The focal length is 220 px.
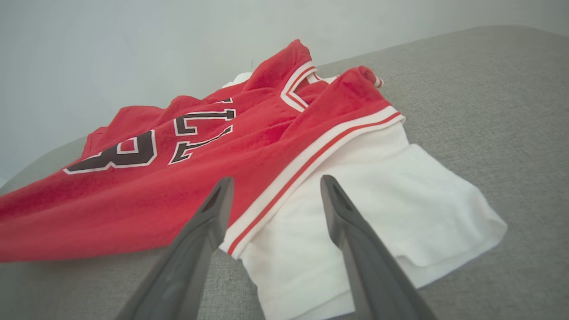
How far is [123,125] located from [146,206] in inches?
8.06

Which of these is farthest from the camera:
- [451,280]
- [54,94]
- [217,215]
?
[54,94]

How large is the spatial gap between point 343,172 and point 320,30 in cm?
45.8

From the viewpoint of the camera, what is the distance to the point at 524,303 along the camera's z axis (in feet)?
0.309

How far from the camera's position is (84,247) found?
0.172 meters

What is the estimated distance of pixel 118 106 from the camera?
61.6 cm

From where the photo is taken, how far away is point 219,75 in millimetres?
556

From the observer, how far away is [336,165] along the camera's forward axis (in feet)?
0.566

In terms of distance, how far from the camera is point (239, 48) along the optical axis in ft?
1.694

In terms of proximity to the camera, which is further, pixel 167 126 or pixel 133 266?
pixel 167 126

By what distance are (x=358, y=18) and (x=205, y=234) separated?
568mm

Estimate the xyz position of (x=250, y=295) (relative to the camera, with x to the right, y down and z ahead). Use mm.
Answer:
(-21, 71, 130)

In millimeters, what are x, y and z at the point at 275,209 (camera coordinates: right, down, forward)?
(-7, 23, 156)

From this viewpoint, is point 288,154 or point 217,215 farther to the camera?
point 288,154

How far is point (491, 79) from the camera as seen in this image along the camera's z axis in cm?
20.4

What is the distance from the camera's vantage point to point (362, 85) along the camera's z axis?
18.0 centimetres

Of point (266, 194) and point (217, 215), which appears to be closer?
point (217, 215)

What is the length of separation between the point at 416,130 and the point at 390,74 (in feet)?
0.386

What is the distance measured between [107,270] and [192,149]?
0.416 feet

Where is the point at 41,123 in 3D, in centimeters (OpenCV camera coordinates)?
(-78.5, -17.4, 65.9)

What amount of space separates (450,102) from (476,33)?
0.248 metres

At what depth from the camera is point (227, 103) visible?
25.4 cm

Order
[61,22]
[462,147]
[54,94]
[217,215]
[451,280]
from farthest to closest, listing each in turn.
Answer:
[54,94], [61,22], [462,147], [451,280], [217,215]
